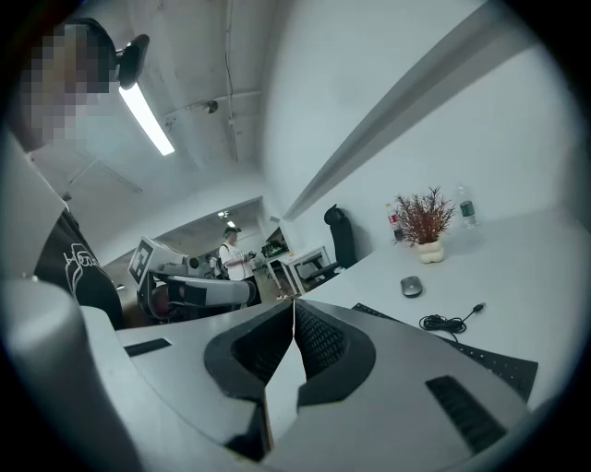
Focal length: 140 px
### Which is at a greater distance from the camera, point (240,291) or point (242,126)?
Point (242,126)

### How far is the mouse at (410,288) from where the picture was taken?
0.32 m

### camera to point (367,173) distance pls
0.89 m

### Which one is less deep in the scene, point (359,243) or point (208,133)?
Point (359,243)

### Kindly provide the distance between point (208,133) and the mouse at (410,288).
3.01 m

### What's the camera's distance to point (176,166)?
2.08 m

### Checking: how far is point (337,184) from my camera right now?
1.23 m

